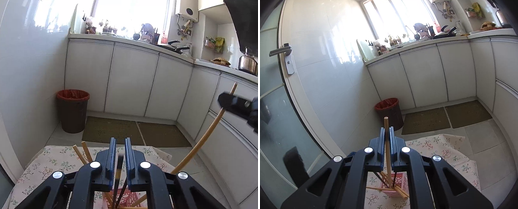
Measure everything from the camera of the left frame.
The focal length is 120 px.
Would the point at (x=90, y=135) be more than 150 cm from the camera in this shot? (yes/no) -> No.
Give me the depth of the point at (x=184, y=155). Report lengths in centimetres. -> Around 86.9 cm.
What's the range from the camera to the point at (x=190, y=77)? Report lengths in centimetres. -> Depth: 111.0 cm.
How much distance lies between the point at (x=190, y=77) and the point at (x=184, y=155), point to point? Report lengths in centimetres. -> Straight line: 75.8 cm.
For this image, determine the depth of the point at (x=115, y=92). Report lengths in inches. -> Roughly 42.2 in.
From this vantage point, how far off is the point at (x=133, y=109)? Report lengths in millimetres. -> The point at (x=133, y=109) sits about 1170 mm away.
